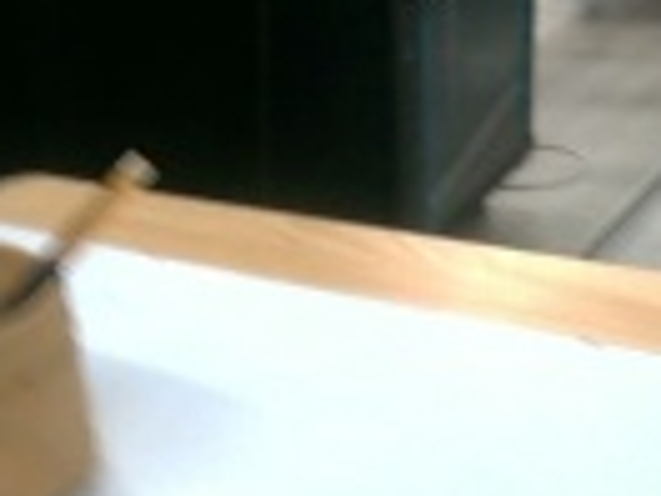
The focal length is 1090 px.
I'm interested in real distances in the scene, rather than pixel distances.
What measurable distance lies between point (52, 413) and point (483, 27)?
172.2 centimetres

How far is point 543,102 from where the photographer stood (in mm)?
2801

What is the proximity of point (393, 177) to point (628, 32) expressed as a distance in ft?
6.040

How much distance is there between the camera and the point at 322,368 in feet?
1.357

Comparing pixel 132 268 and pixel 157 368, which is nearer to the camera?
pixel 157 368

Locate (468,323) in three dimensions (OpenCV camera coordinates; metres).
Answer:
(0.050, 0.030, 0.437)

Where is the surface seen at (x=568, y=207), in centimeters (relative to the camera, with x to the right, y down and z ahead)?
(43.7, -7.1, 223.4)

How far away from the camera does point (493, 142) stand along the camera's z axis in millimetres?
2116

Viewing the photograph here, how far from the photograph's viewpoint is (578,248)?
6.813 ft

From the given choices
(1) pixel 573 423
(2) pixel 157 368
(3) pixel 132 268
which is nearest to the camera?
(1) pixel 573 423

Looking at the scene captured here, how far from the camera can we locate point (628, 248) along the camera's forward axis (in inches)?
81.29

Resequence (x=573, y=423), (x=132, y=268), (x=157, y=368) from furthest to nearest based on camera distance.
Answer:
(x=132, y=268) > (x=157, y=368) > (x=573, y=423)

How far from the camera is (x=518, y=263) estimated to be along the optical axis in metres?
0.522

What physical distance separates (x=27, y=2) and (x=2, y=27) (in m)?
0.052

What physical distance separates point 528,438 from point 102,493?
0.457 ft

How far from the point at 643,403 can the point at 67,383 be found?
19.0cm

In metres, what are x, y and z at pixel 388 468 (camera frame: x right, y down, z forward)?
(0.017, 0.071, 0.358)

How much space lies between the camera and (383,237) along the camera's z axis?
1.820 feet

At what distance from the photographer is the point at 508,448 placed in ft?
1.196

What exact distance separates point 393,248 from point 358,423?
175 mm

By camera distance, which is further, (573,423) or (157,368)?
(157,368)

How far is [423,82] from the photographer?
1683 millimetres
